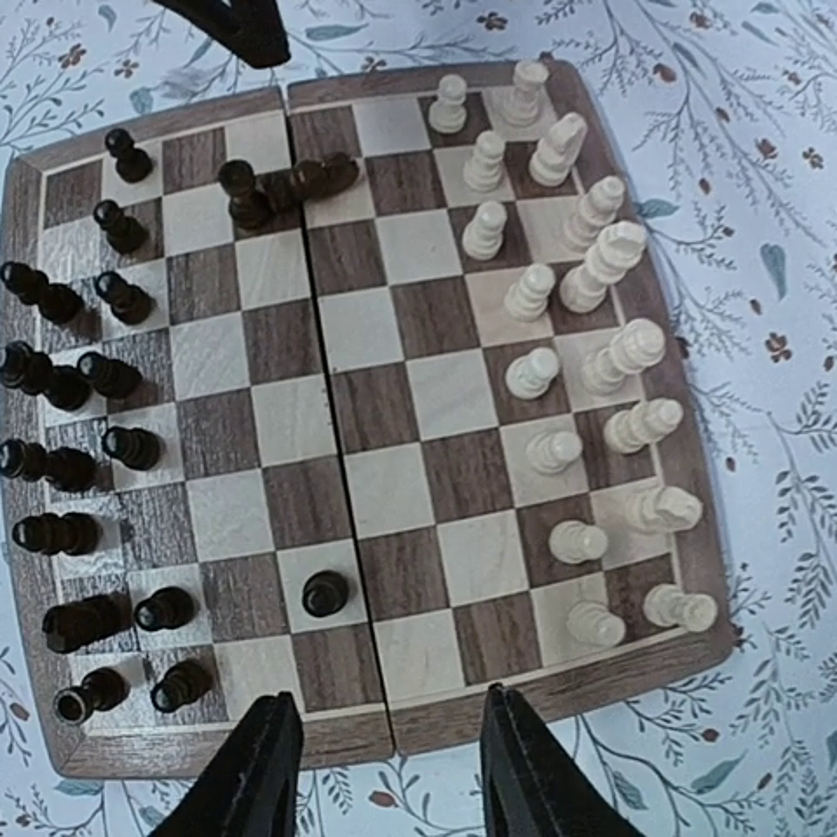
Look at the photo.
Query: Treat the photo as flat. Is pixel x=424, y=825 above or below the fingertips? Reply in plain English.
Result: Pixel x=424, y=825 appears below the fingertips in the photo.
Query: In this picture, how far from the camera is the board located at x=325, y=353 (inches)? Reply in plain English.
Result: Roughly 8.7 inches from the viewpoint.
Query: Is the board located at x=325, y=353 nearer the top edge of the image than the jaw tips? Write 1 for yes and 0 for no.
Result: 1.
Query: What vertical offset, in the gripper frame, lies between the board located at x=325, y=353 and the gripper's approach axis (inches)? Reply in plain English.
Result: Offset is 0.6 inches up.
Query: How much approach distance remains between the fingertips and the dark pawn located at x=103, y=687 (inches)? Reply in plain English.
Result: Around 2.6 inches forward.
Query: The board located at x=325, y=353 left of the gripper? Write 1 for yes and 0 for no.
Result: 1
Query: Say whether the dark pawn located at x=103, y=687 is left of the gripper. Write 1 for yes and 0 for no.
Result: 1
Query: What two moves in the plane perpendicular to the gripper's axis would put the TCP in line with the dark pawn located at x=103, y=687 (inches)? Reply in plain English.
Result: Move the gripper 4.1 inches left and 3.3 inches down.
